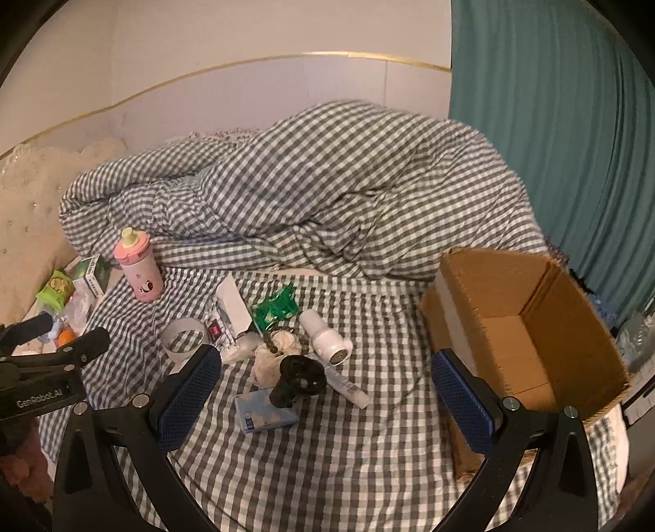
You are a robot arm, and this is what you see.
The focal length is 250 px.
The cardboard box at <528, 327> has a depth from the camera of 0.35 m.
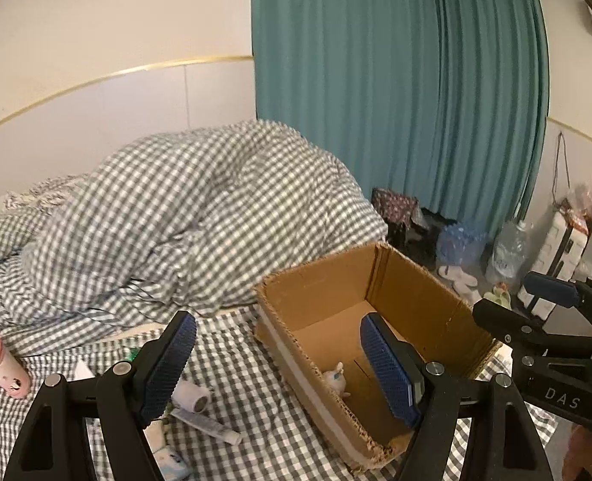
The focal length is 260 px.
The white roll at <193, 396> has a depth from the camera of 0.31 m.
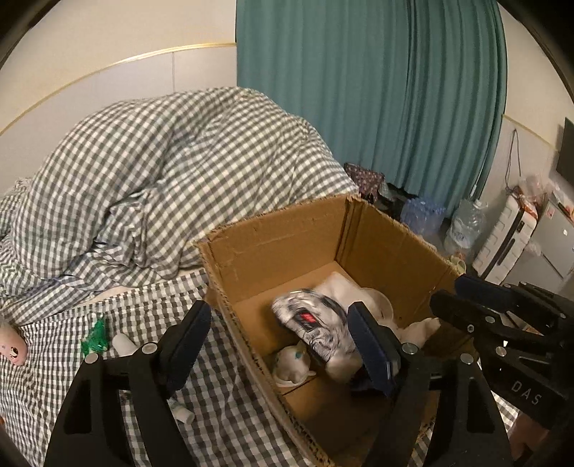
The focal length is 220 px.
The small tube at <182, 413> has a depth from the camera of 0.20 m.
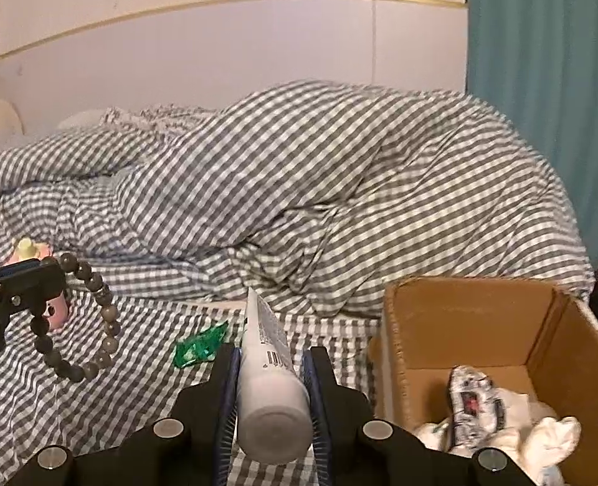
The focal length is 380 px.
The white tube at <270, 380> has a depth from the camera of 0.10 m.
